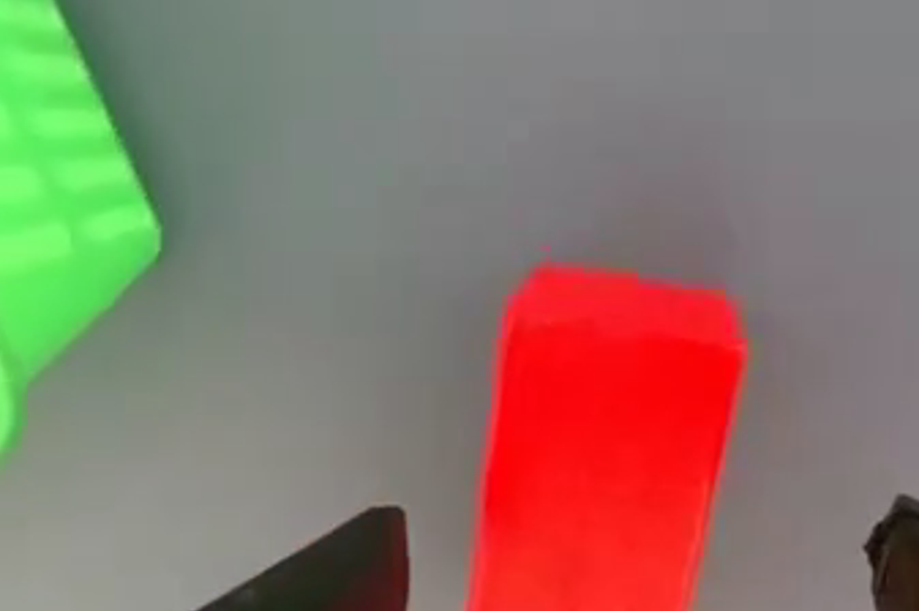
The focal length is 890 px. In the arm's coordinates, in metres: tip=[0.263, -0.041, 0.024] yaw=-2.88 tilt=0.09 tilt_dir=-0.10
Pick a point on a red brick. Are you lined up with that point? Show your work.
Red brick: pixel (601, 503)
Going straight down, the gripper lands at: (639, 518)
Offset right in the picture ≈ -0.006 m
Offset up in the picture ≈ 0.003 m
Picture right, in the arm's axes = (cos(yaw), sin(yaw)) = (cos(-2.88), sin(-2.88)) = (-0.966, -0.259)
Picture up, in the arm's axes = (-sin(yaw), cos(yaw)) = (0.259, -0.966)
Move = offset right × picture right + offset up × picture up = -0.006 × (-0.966, -0.259) + 0.003 × (0.259, -0.966) = (0.007, -0.001) m
New position = tip + move = (0.263, -0.041) + (0.007, -0.001) = (0.270, -0.042) m
Distance to move = √(0.007² + (-0.001)²) = 0.007 m
Lined up (within 0.02 m)? 0.007 < 0.02, so yes
